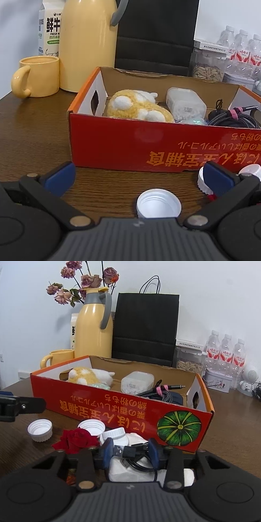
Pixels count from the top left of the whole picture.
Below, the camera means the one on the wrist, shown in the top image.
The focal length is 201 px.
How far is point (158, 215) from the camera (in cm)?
16.2
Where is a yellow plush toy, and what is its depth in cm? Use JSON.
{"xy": [138, 107], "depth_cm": 27.4}
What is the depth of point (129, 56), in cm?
56.0
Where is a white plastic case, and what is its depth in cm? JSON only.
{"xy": [185, 103], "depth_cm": 35.7}
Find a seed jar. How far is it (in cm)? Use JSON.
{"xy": [208, 65], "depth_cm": 56.8}
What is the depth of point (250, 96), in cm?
38.0
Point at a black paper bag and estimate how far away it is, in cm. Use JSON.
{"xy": [156, 20], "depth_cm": 52.5}
